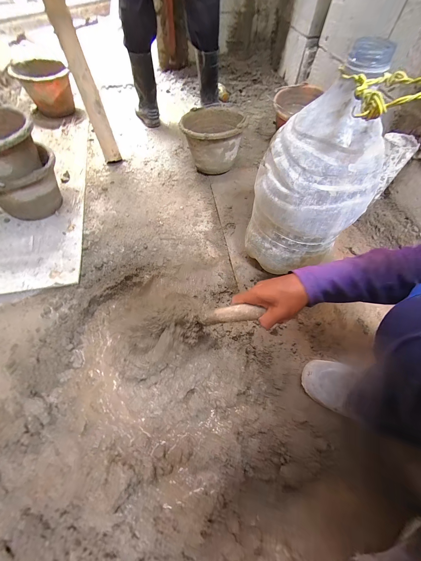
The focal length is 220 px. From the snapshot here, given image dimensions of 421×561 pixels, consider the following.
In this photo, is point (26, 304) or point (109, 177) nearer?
point (26, 304)

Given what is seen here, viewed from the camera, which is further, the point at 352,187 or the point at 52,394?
the point at 52,394

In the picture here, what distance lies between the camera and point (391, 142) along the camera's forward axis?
22.10 inches

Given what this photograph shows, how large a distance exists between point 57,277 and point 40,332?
0.155 metres

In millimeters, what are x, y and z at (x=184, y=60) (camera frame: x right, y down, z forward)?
(-157, -1330, 1302)

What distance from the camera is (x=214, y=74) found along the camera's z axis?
38.86 inches

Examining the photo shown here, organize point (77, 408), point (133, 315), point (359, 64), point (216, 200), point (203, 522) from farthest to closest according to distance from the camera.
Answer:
point (216, 200)
point (133, 315)
point (77, 408)
point (203, 522)
point (359, 64)

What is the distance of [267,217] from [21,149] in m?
0.636

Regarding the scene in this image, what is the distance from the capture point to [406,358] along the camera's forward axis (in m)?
0.203

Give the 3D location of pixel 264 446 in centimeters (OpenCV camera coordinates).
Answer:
(10.3, 31.6, 41.0)

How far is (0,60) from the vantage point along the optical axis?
1027mm

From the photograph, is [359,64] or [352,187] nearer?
[359,64]

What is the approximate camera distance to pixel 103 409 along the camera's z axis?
394mm

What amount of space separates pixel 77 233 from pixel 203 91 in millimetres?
906

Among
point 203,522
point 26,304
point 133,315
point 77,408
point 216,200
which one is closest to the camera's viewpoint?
point 203,522

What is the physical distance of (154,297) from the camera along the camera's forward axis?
0.576m

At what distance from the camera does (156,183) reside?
833mm

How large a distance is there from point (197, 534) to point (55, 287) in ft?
1.989

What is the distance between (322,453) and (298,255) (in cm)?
41.6

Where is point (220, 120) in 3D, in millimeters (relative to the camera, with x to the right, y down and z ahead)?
(37, -601, 809)

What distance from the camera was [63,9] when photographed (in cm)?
60.6

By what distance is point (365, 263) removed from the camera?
13.11 inches

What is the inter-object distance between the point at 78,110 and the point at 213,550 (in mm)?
1623
